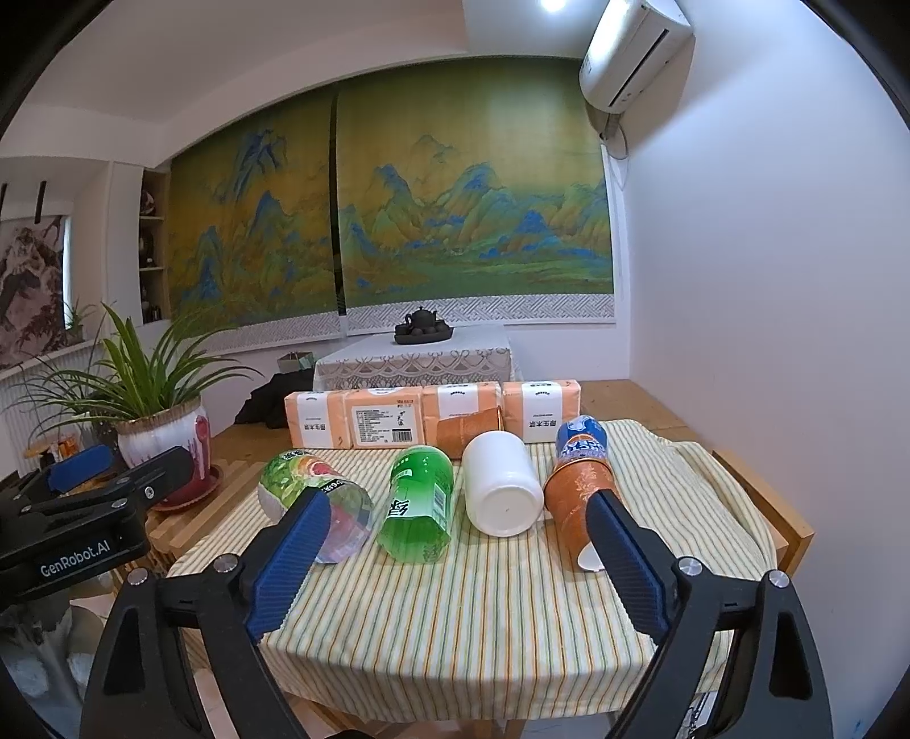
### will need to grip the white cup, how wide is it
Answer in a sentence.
To grasp the white cup, the gripper must open about 68 millimeters.

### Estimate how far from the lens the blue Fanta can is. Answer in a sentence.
Looking through the camera, the blue Fanta can is about 377 millimeters away.

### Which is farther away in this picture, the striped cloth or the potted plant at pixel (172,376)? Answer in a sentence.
Comparing how far the striped cloth and the potted plant at pixel (172,376) are from the camera, the farther is the potted plant.

